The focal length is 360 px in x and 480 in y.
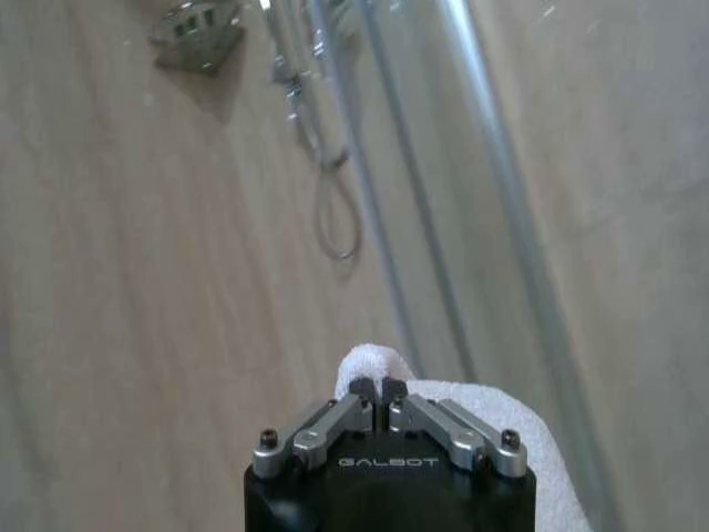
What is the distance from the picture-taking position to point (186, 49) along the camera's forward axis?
1.185m

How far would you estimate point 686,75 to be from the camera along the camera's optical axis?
22.78 inches

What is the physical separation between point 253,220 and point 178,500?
69.3 centimetres

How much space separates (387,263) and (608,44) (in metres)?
0.582

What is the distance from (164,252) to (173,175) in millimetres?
195

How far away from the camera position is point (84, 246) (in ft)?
2.972

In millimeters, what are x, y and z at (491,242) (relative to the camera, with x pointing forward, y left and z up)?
(811, -309, 53)

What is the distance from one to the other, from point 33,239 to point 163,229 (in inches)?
11.57

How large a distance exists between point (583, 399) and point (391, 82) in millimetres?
702

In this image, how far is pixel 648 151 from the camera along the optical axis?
61.3cm

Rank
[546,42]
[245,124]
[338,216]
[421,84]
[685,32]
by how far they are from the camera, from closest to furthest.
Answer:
[685,32]
[546,42]
[421,84]
[338,216]
[245,124]

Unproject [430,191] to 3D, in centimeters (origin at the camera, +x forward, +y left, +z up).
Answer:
(88.7, -18.5, 15.4)

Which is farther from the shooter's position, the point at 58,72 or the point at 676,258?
the point at 58,72

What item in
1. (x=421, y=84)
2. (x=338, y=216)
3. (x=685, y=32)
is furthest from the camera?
(x=338, y=216)

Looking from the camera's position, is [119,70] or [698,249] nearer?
[698,249]

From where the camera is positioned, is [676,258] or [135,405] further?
[135,405]

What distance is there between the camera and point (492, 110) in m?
0.766

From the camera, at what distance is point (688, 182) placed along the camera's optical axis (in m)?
0.586

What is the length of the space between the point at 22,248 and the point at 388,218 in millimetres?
872

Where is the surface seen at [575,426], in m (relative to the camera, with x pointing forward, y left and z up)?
(0.720, -0.449, -0.234)

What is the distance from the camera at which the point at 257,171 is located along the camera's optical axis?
124.6cm

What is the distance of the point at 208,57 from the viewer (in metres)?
1.233

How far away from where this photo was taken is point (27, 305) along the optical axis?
800mm
